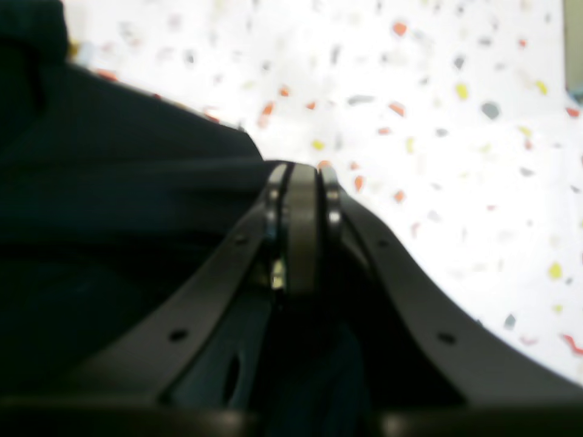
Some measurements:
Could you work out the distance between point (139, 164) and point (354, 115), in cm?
13.1 cm

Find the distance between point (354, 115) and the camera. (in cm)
21.2 cm

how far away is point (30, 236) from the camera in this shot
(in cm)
18.2 cm

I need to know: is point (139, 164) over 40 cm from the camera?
no

